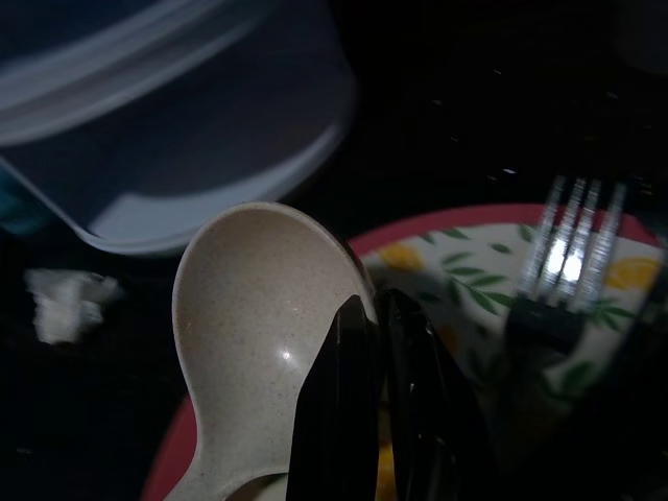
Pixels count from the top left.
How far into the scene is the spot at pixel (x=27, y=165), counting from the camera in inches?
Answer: 10.1 inches
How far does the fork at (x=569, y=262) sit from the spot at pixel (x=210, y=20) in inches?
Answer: 6.3 inches
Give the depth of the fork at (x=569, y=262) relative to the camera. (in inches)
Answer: 5.9 inches
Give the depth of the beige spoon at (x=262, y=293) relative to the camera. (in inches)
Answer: 5.6 inches
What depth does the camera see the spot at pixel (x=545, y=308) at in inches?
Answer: 5.6 inches
